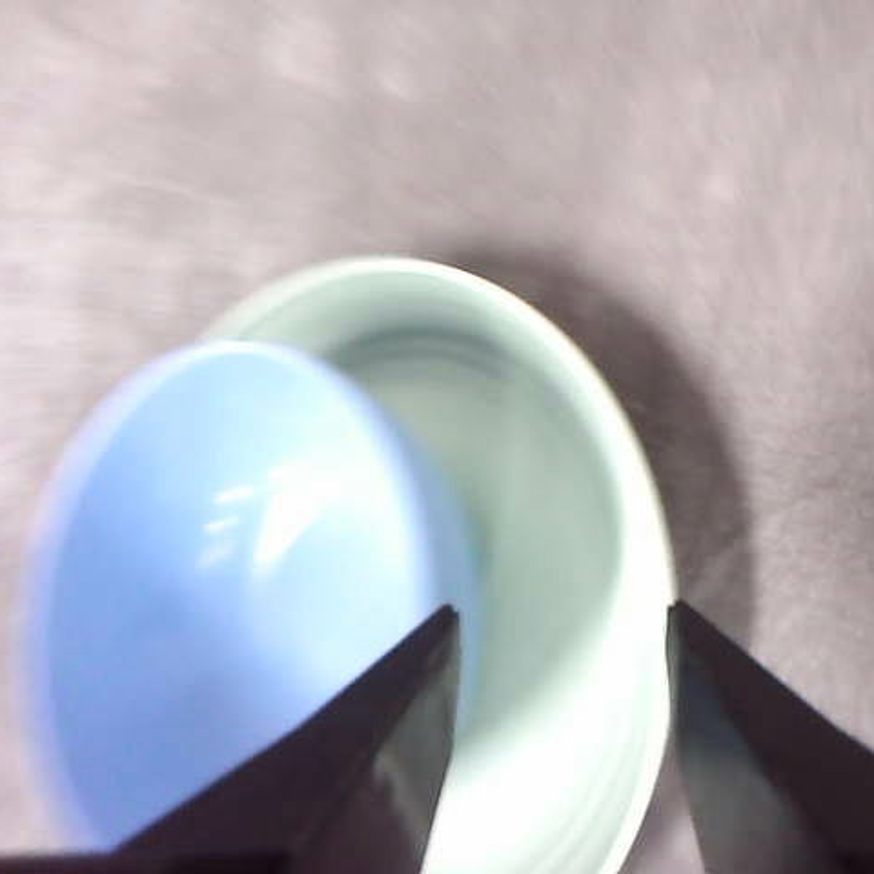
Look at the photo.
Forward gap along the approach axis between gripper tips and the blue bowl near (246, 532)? 11.5 cm
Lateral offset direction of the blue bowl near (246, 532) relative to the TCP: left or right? left
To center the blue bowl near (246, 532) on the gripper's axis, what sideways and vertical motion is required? left by 9.4 cm, down by 4.4 cm
